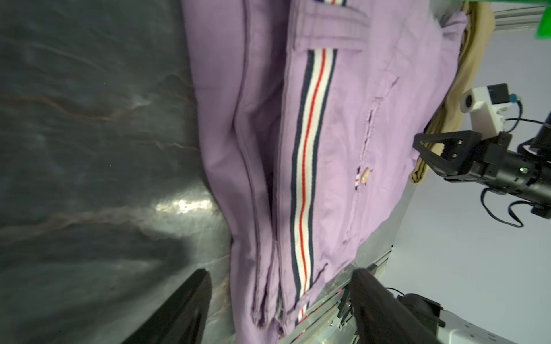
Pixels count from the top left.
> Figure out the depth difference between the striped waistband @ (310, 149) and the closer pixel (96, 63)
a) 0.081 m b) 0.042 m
b
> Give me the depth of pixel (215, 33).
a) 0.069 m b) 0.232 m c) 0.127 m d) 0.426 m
a
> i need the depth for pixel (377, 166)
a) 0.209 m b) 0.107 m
a
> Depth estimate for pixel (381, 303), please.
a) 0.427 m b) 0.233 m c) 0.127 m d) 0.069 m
d
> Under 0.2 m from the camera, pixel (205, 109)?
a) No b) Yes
b
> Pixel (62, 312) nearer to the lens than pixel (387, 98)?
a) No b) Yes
b
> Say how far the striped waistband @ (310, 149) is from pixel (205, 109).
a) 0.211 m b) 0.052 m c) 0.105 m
b
